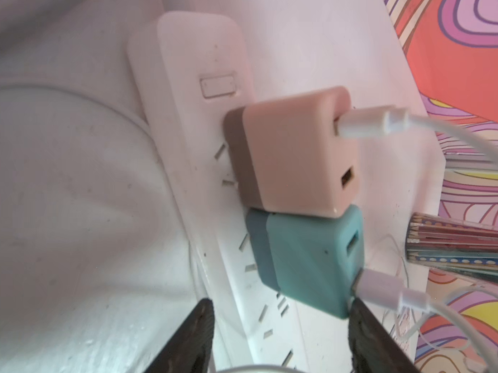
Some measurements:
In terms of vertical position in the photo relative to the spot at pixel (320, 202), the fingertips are further down.
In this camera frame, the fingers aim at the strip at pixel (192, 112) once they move up.
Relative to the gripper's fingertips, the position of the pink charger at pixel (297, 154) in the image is higher.
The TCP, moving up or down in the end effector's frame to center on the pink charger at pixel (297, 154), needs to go 2.3 inches up.
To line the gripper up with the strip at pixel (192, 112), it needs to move 1.3 inches left.
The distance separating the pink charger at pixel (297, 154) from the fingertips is 2.3 inches.
